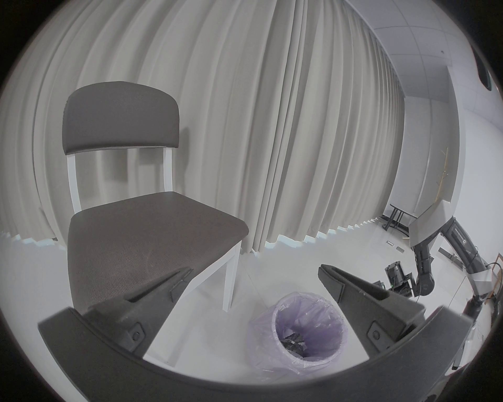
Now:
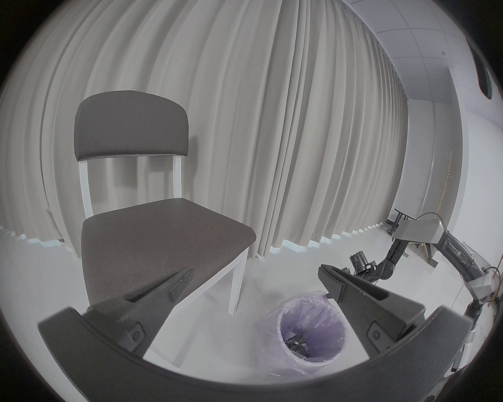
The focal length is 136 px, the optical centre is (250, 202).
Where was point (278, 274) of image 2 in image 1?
[273, 269]
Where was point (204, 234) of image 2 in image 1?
[193, 227]
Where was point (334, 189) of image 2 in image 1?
[330, 183]
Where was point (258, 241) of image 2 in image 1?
[253, 236]
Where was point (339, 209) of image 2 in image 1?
[335, 204]
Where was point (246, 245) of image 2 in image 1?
[238, 239]
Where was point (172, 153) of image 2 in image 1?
[163, 145]
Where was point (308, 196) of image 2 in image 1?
[303, 190]
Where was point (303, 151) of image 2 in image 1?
[298, 143]
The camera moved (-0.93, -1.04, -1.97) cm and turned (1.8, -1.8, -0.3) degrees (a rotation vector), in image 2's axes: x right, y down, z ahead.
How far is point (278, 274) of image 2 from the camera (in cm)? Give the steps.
In image 1: (273, 269)
Lens distortion: too large to triangulate
Depth ≈ 76.7 cm
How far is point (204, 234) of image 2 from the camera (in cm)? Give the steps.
In image 1: (193, 227)
Lens distortion: small
Corrected for the turn = (193, 227) rotated by (-1.8, 1.8, 0.3) degrees = (197, 231)
Shift in x = 197 - 204 = -7 px, too small to triangulate
Depth ≈ 29.8 cm
